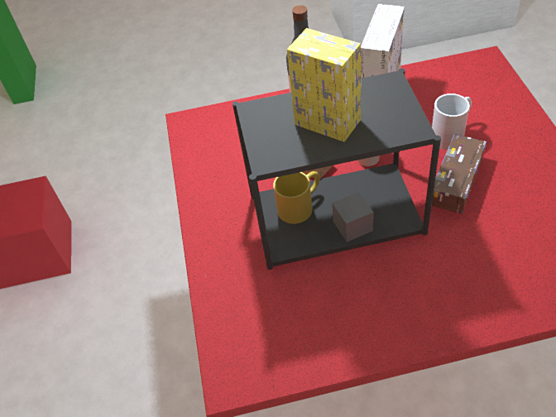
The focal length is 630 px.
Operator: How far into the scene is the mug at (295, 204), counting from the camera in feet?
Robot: 4.1 feet.
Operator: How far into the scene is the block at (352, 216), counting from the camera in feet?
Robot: 4.0 feet.
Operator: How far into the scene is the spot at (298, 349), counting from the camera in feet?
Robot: 3.7 feet.
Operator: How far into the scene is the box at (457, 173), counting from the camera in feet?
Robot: 4.2 feet.
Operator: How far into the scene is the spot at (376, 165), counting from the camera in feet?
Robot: 4.6 feet.
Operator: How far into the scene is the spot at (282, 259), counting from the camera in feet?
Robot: 4.1 feet.
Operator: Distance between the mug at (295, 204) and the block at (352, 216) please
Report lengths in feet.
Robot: 0.4 feet.
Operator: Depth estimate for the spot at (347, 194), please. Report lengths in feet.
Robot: 4.3 feet.
